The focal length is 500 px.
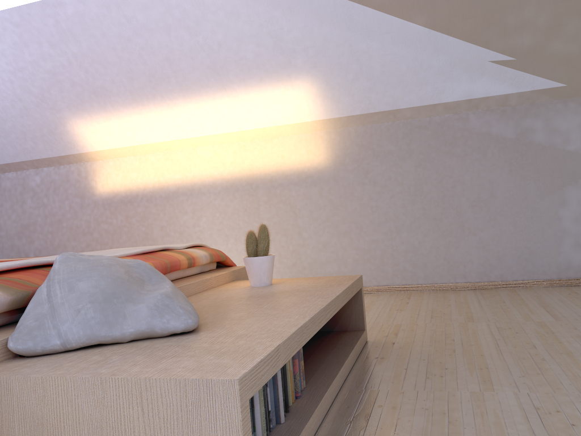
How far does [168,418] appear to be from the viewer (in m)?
0.95

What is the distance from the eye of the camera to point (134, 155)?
4.27m

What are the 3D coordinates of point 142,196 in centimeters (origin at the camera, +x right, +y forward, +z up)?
(-125, 426, 18)

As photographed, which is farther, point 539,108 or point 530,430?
point 539,108

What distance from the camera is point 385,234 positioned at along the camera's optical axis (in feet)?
12.1

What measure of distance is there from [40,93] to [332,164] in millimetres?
2370

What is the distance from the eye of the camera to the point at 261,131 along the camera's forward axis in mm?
3898

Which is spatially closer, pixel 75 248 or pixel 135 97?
pixel 135 97

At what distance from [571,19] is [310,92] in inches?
65.5

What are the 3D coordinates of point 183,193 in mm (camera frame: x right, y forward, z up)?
(-882, 4149, 199)

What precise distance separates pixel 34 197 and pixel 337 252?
2841 mm

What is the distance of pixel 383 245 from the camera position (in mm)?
3688

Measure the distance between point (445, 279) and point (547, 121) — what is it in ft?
4.15

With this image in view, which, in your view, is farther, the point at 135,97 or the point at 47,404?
the point at 135,97

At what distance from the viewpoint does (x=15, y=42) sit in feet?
12.0

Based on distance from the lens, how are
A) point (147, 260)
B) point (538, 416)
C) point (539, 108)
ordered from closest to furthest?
point (538, 416), point (147, 260), point (539, 108)

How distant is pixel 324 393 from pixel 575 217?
8.51ft

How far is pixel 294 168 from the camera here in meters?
3.87

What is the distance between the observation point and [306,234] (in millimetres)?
3855

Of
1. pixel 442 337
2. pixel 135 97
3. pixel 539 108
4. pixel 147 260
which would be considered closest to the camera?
pixel 147 260

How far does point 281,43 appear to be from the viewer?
3.37 meters

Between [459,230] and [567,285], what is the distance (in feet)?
2.52

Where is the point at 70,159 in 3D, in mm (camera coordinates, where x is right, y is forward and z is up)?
(-1930, 4417, 516)
